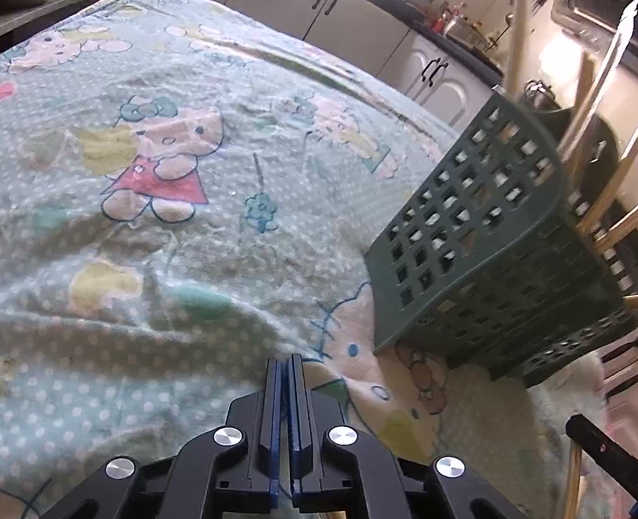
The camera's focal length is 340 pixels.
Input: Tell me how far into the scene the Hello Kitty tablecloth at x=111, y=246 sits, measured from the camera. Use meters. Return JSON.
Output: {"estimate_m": 0.119}
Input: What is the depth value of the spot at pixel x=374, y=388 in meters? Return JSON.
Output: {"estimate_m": 0.145}
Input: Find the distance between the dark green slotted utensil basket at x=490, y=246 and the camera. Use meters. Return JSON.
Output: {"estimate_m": 0.119}
